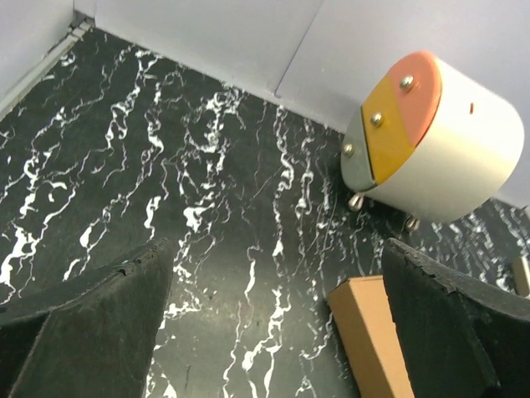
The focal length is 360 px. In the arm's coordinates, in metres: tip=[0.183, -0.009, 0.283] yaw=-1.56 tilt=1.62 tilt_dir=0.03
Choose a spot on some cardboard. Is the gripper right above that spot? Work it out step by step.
Cardboard: pixel (359, 305)
Where the gripper would land: below the image
Error right in the image ≈ 0.213 m
Error up in the image ≈ 0.117 m
Image right, in the arm's axes = (cos(yaw), sin(yaw)) = (cos(-1.56), sin(-1.56)) = (0.011, -1.000)
Image up, in the arm's axes = (-sin(yaw), cos(yaw)) = (1.000, 0.011)
Move = error right × image right + error up × image up = 0.213 × (0.011, -1.000) + 0.117 × (1.000, 0.011) = (0.119, -0.212) m
New position = tip + move = (0.183, -0.009) + (0.119, -0.212) = (0.302, -0.221) m
Length of the move = √(0.119² + (-0.212)²) = 0.243 m
Lined up (within 0.02 m)? 0.243 ≥ 0.02, so no
